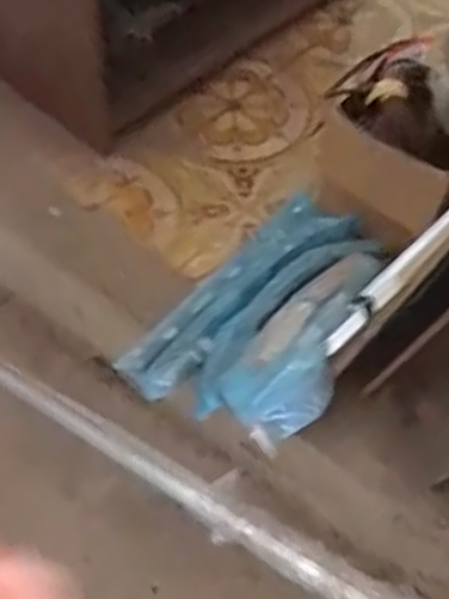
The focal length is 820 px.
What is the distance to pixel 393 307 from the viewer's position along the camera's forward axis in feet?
3.315

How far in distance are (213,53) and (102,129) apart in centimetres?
26.3

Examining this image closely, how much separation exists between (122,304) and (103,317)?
60 millimetres

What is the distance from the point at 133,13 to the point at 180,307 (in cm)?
50.7

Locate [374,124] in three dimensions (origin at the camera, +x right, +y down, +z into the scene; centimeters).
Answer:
(24.8, -28.7, 134.0)

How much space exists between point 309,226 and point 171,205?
0.306 meters

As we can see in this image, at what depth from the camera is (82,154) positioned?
63.66 inches

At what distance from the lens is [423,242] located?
100.5 centimetres

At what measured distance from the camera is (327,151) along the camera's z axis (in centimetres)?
147.1

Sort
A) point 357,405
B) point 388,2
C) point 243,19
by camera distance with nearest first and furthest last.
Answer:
point 357,405 < point 243,19 < point 388,2

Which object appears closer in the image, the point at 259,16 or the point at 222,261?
the point at 222,261

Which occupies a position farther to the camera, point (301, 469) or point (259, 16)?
point (259, 16)

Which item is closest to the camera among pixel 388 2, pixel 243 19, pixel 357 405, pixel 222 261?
pixel 357 405

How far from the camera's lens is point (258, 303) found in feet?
4.433

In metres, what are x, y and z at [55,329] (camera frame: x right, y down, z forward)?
(-0.342, 0.061, 1.682)

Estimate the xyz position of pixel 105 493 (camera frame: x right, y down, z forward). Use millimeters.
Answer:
(-220, 360, 1527)

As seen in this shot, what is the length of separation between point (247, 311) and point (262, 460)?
27.3cm

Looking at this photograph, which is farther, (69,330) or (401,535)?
(69,330)

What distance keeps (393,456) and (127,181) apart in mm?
736

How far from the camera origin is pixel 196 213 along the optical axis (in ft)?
5.000

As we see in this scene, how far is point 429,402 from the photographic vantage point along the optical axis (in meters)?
1.227

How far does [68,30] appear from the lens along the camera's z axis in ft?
4.992

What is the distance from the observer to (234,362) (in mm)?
1293
